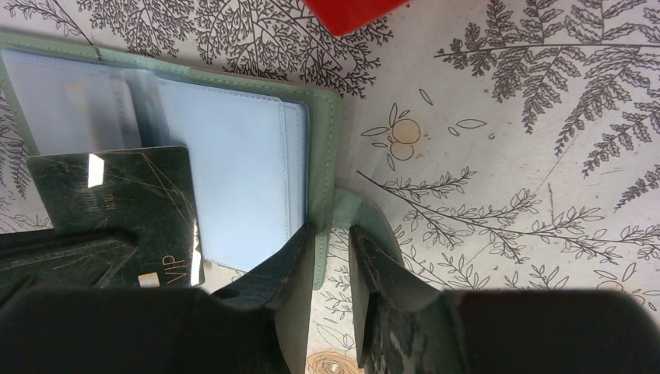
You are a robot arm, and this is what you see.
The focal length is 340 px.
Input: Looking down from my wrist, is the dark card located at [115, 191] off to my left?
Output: yes
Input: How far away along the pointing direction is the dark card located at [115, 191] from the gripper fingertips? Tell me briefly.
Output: Something like 0.7 centimeters.
